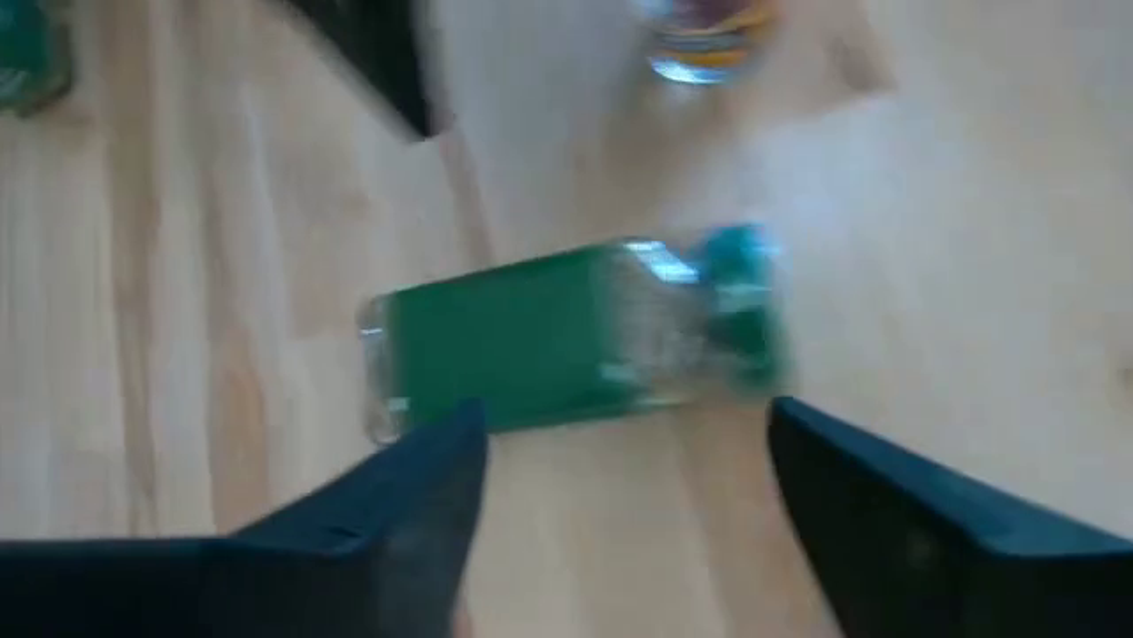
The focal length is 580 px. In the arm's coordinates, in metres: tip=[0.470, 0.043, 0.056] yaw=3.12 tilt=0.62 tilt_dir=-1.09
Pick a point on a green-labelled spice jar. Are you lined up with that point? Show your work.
Green-labelled spice jar: pixel (567, 357)
Where the gripper would land if it went straight down: (682, 420)
Error right in the picture ≈ -0.022 m
Error up in the picture ≈ 0.015 m
Picture right, in the arm's axes = (cos(yaw), sin(yaw)) = (cos(3.12), sin(3.12)) = (-1.000, 0.022)
Picture up, in the arm's axes = (-sin(yaw), cos(yaw)) = (-0.022, -1.000)
Move = error right · picture right + error up · picture up = -0.022 · (-1.000, 0.022) + 0.015 · (-0.022, -1.000) = (0.022, -0.015) m
New position = tip + move = (0.470, 0.043) + (0.022, -0.015) = (0.492, 0.028) m
Length of the move = √(0.022² + (-0.015)²) = 0.027 m
Lined up (within 0.02 m)? 0.027 ≥ 0.02, so no
